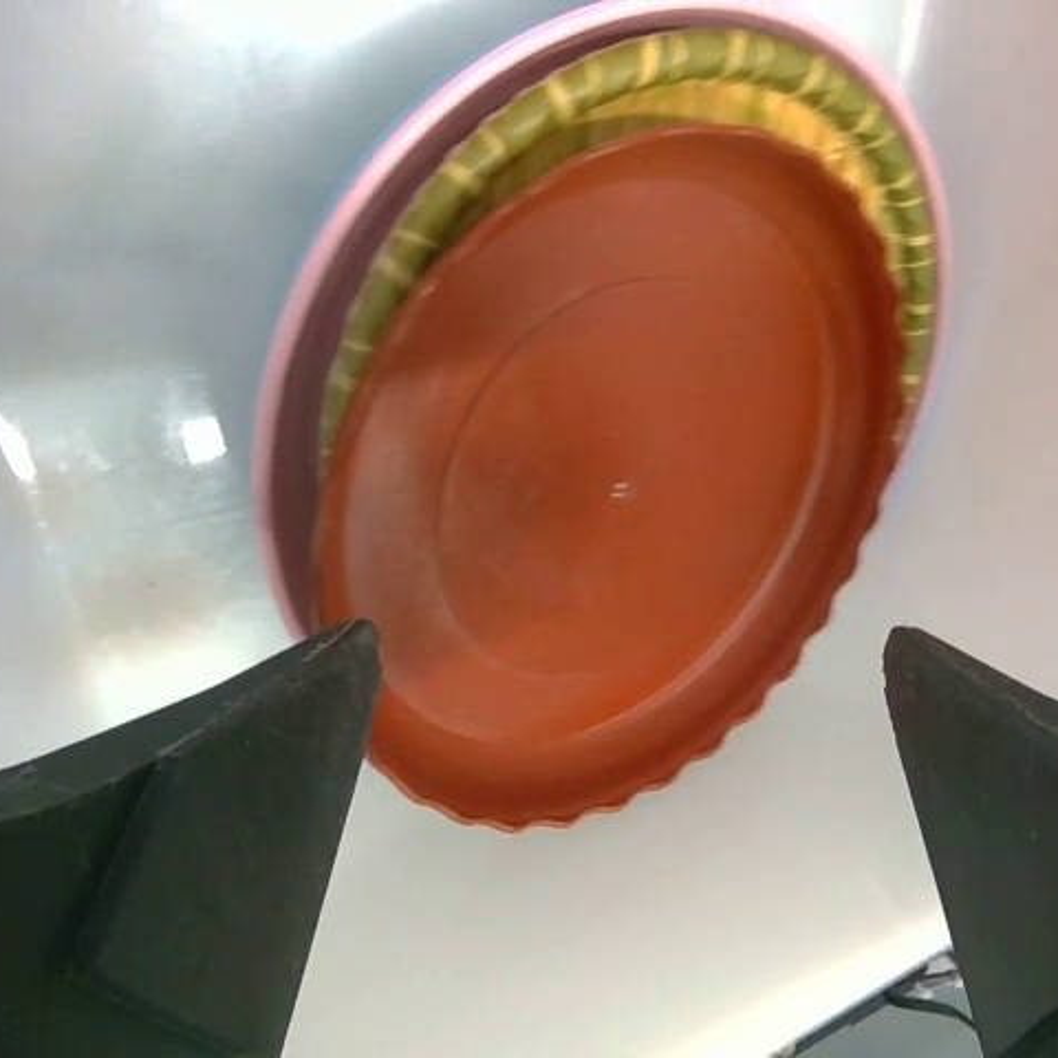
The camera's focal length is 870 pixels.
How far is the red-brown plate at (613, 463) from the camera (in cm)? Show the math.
True size ≈ 16.7 cm
Edges: (441, 807), (773, 143)
Size in pixels = √((773 - 441)² + (807 - 143)²) = 742 px
Depth = focal length × true size / size in pixels = 870 × 16.7 / 742 = 19.6 cm
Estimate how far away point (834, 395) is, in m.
0.24
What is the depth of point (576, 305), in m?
0.19
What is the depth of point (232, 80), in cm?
16.8
